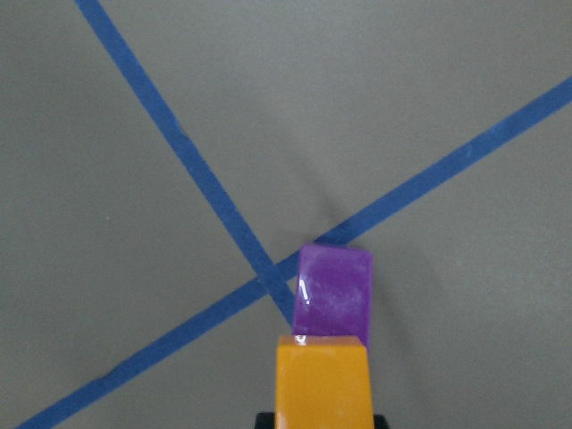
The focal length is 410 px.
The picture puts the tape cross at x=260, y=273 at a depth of 19.9cm.
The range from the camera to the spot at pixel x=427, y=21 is 19.0cm.
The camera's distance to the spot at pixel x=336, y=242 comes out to 19.6cm.
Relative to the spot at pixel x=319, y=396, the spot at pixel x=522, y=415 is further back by 5.8cm.
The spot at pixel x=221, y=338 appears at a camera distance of 20.2cm.
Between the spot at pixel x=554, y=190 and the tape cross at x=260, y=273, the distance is 14.1cm.
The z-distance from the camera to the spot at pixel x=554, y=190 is 18.9cm.
